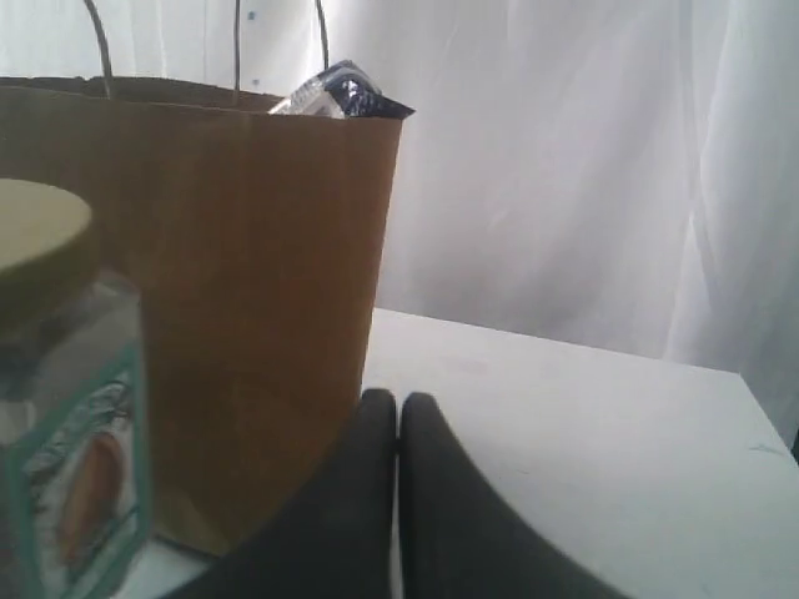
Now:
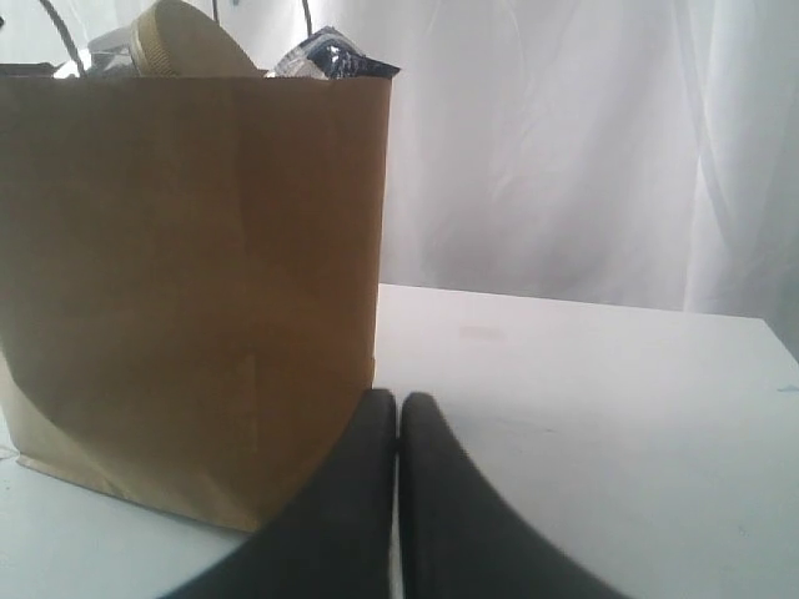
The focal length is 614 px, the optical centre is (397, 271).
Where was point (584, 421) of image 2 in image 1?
[563, 465]
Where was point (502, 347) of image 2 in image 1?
[487, 383]
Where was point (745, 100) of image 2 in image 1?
[740, 161]
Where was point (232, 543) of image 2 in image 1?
[210, 565]
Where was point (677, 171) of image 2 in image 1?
[669, 223]
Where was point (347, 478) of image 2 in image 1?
on the gripper
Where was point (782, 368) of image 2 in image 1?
[756, 427]
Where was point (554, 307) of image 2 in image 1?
[541, 346]
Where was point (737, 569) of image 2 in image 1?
out of view
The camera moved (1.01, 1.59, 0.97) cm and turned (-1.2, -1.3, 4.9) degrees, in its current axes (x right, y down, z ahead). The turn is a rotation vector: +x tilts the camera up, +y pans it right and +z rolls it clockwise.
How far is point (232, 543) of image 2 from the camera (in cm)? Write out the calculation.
In image 1: (210, 565)
Lens distortion: small
Without the rotation = (210, 565) rotated by (1.2, 1.3, -4.9) degrees = (252, 562)
Disparity in x = 252 - 232 = 20 px
Pixels from centre = 252 - 397 = -145 px
Depth = (focal length · move right - pixels from centre · move ahead) / disparity = (614 · 1.01 - (-145) · 0.97) / 20 = (620.14 - (-140.65)) / 20 = 760.79 / 20 = 38.0 cm
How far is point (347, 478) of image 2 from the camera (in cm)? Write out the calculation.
In image 1: it moves with the camera, so can't triangulate
Depth by eye ≈ 8.3 cm
